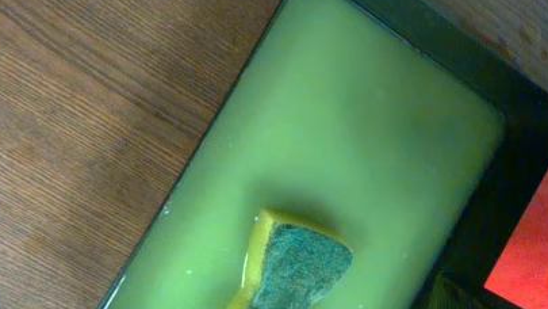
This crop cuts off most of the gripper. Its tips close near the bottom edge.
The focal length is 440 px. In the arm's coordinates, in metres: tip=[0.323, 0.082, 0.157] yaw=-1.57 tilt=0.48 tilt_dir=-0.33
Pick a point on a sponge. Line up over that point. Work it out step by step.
Sponge: pixel (299, 258)
Spot straight below the gripper: (170, 199)
Gap right in the picture: about 0.070 m
Gap up in the picture: about -0.032 m
Picture right, in the arm's axes = (cos(yaw), sin(yaw)) = (cos(-1.57), sin(-1.57)) = (0.001, -1.000)
Picture up, in the arm's axes = (-sin(yaw), cos(yaw)) = (1.000, 0.001)
Move = gap right * picture right + gap up * picture up = 0.070 * (0.001, -1.000) + (-0.032) * (1.000, 0.001) = (-0.032, -0.070) m
Target = tip + move = (0.323, 0.082) + (-0.032, -0.070) = (0.291, 0.012) m
Length of the move = sqrt((-0.032)^2 + (-0.070)^2) = 0.077 m
Lined up already (within 0.02 m)? 0.077 >= 0.02, so no
